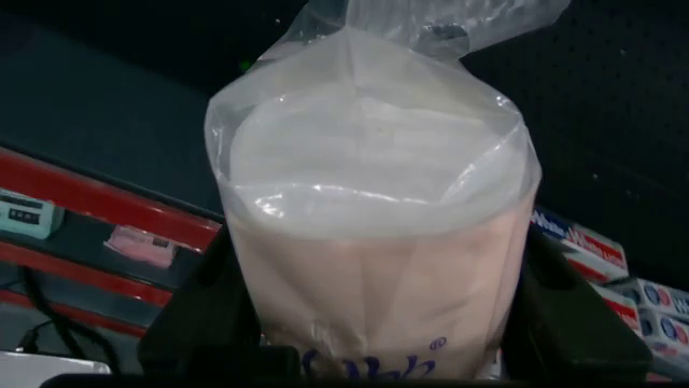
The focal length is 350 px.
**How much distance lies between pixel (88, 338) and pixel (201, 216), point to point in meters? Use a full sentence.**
The distance of pixel (88, 338) from pixel (201, 216) is about 0.950 metres.

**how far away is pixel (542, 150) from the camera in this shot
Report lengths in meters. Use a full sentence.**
From the lens, pixel (542, 150) is about 0.528 metres away.

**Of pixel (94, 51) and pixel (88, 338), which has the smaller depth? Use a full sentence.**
Of pixel (94, 51) and pixel (88, 338), the shallower in depth is pixel (94, 51).

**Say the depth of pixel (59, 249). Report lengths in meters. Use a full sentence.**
The depth of pixel (59, 249) is 0.642 metres.

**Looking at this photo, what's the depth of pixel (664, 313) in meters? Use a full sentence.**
The camera is separated from pixel (664, 313) by 0.436 metres.

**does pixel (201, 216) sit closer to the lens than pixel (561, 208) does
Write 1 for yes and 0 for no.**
1

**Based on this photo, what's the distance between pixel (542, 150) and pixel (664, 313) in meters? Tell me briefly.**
Straight-line distance, pixel (542, 150) to pixel (664, 313): 0.251 metres.

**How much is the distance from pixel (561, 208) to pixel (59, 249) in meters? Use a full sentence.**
Pixel (561, 208) and pixel (59, 249) sit about 0.849 metres from each other.

